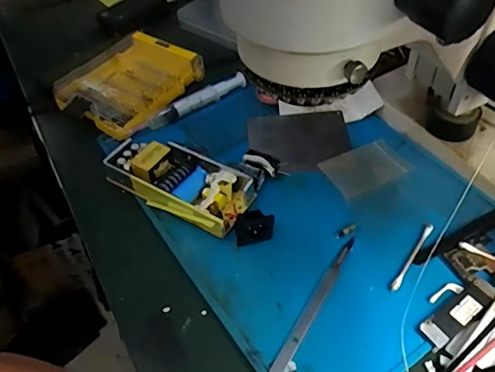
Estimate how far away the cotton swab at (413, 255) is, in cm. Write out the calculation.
Opposite edges: (431, 224), (392, 291)
Actual size ≈ 6.1 cm
Size in the image = sqrt((431 - 392)^2 + (291 - 224)^2) = 78 px
Focal length ≈ 460 px
Distance = focal length * actual size / size in the image = 460 * 6.1 / 78 = 36.0 cm
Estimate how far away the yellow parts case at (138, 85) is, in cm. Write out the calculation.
Opposite edges: (53, 95), (204, 65)
Actual size ≈ 17.4 cm
Size in the image = sqrt((204 - 53)^2 + (95 - 65)^2) = 154 px
Distance = focal length * actual size / size in the image = 460 * 17.4 / 154 = 52.0 cm
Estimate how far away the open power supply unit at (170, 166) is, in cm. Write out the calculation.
Opposite edges: (112, 151), (244, 211)
Actual size ≈ 13.2 cm
Size in the image = sqrt((244 - 112)^2 + (211 - 151)^2) = 145 px
Distance = focal length * actual size / size in the image = 460 * 13.2 / 145 = 41.9 cm
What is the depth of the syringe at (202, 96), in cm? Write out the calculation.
Opposite edges: (146, 125), (245, 79)
Actual size ≈ 12.0 cm
Size in the image = sqrt((245 - 146)^2 + (125 - 79)^2) = 109 px
Distance = focal length * actual size / size in the image = 460 * 12.0 / 109 = 50.6 cm
